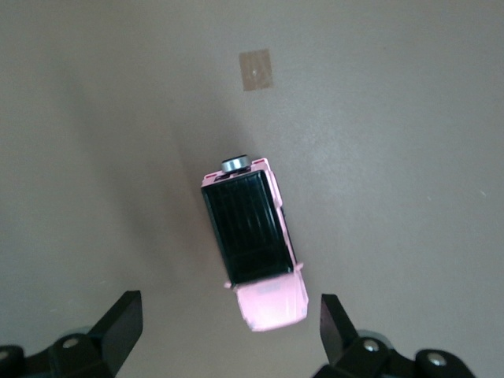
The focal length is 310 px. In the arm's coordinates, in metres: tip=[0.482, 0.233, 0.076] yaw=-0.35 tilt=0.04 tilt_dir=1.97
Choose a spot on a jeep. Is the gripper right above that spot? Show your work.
Jeep: pixel (253, 248)
Spot straight below the gripper: (237, 280)
Error right in the image ~ 0.010 m
Error up in the image ~ 0.021 m
Image right, in the arm's axes = (cos(yaw), sin(yaw)) = (cos(-0.35), sin(-0.35)) = (0.939, -0.343)
Image up, in the arm's axes = (-sin(yaw), cos(yaw)) = (0.343, 0.939)
Move = error right * image right + error up * image up = 0.010 * (0.939, -0.343) + 0.021 * (0.343, 0.939) = (0.017, 0.016) m
Target = tip + move = (0.482, 0.233) + (0.017, 0.016) = (0.499, 0.249) m
Length of the move = sqrt(0.017**2 + 0.016**2) = 0.023 m
Lined up (within 0.02 m)? 0.023 >= 0.02, so no
